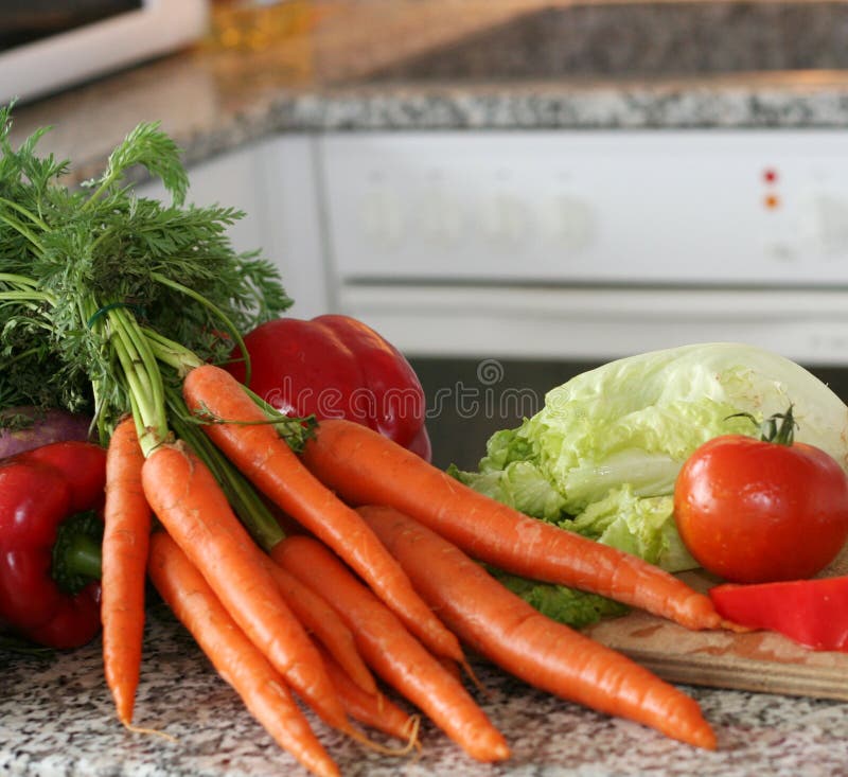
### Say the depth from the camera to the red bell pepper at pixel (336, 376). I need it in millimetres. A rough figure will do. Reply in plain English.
Depth: 896 mm.

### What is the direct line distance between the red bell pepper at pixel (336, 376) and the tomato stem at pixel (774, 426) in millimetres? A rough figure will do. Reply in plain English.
That's roughly 211 mm.

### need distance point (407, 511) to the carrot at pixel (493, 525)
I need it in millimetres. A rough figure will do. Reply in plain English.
Approximately 39 mm.

